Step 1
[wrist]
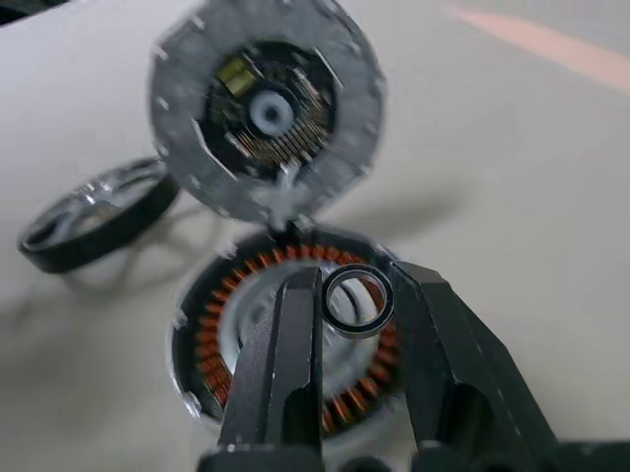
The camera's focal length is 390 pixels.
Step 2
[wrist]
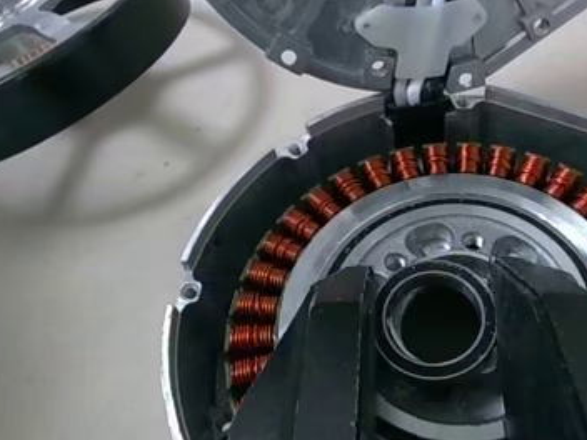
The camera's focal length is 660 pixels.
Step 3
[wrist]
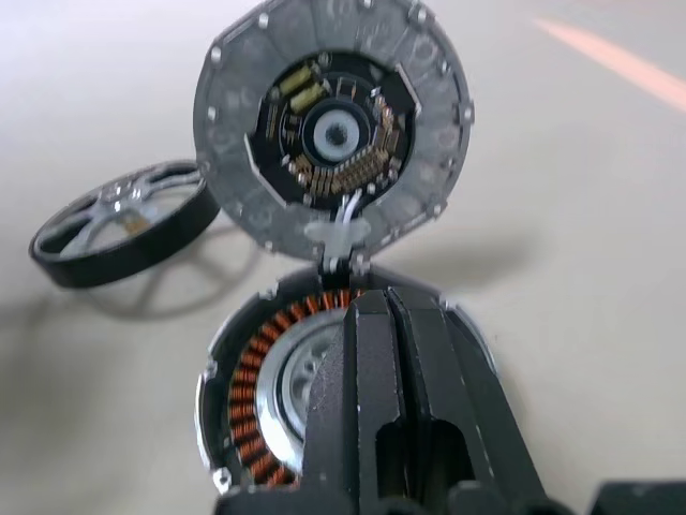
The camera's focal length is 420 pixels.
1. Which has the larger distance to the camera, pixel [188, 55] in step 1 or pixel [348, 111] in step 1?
pixel [348, 111] in step 1
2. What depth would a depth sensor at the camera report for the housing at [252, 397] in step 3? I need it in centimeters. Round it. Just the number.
14
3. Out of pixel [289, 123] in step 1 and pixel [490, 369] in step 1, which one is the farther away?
pixel [289, 123] in step 1
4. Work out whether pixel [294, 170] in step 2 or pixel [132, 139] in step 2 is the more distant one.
pixel [132, 139] in step 2
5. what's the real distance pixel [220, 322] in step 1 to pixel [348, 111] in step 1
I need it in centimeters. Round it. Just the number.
10
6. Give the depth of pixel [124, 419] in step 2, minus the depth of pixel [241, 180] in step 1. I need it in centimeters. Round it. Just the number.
-2
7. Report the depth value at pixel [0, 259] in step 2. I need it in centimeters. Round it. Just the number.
17
